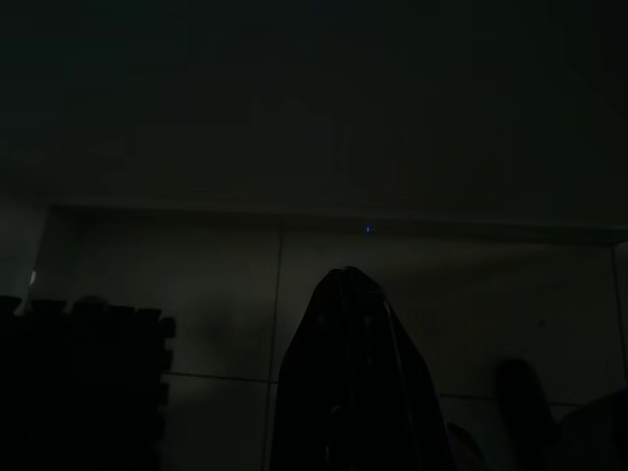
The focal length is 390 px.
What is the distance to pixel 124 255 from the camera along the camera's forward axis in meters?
0.787

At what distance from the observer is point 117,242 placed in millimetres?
791

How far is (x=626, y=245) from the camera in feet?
2.396

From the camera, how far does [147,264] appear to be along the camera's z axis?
0.783 meters

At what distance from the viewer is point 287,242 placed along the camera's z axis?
2.432 feet

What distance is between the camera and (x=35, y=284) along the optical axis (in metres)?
0.730

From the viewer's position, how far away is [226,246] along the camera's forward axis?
76.1 cm

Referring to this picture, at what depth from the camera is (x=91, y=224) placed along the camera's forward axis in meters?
0.790
